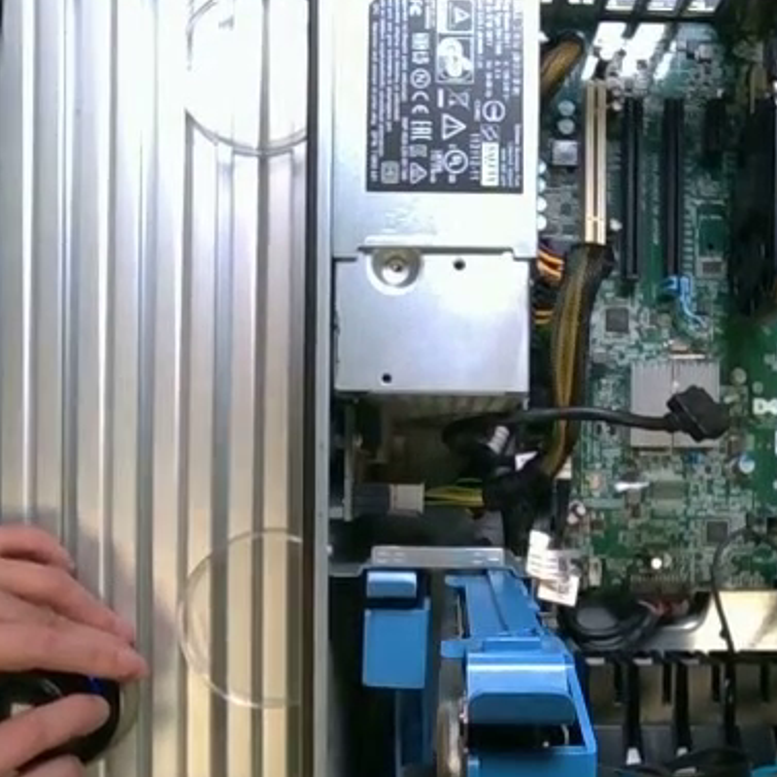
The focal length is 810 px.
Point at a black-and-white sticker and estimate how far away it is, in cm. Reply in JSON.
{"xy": [446, 52], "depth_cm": 25.9}
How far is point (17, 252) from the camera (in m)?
0.433
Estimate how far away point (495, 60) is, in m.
0.260
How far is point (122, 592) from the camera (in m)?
0.435
